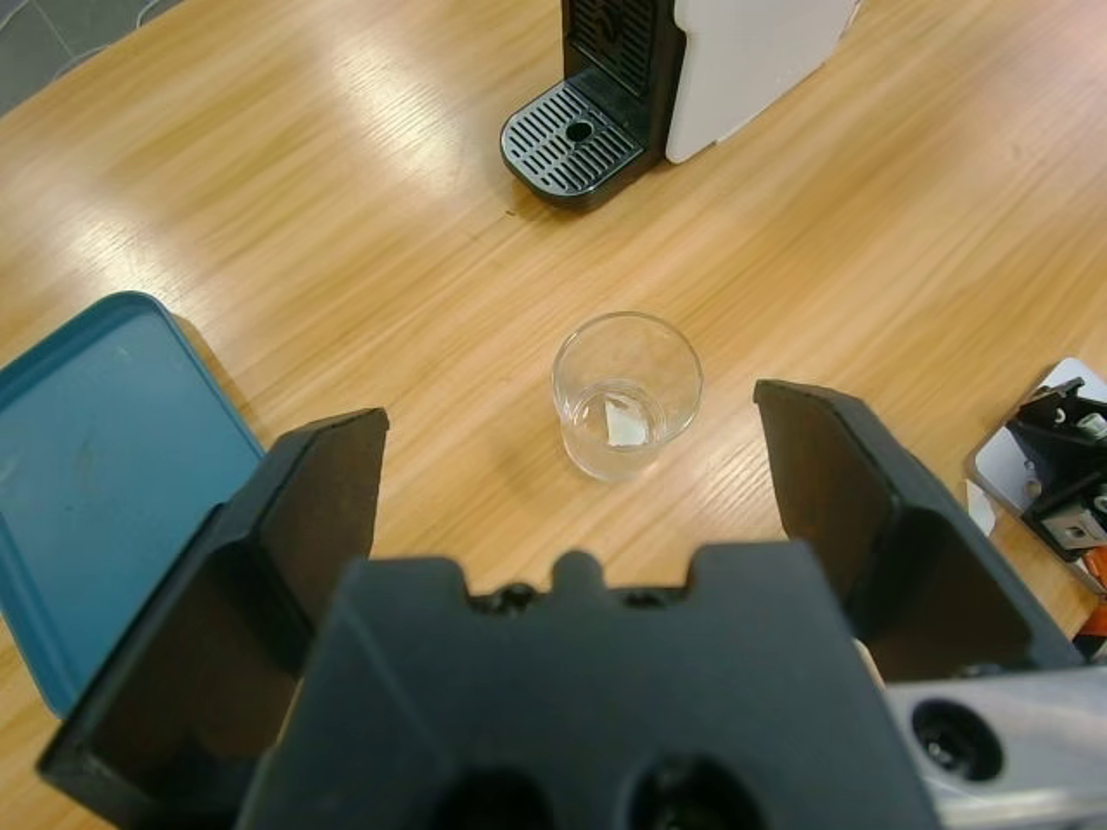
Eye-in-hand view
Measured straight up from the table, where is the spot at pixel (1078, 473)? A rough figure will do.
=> 3 cm
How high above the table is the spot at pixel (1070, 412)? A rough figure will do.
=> 3 cm
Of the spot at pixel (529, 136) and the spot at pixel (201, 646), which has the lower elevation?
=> the spot at pixel (529, 136)
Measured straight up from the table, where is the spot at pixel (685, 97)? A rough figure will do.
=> 6 cm
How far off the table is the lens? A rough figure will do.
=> 31 cm
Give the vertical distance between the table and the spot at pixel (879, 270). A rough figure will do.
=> 0 cm
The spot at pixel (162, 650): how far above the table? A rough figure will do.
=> 24 cm
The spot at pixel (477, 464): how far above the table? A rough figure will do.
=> 0 cm
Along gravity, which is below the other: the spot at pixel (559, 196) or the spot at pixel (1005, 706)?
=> the spot at pixel (559, 196)
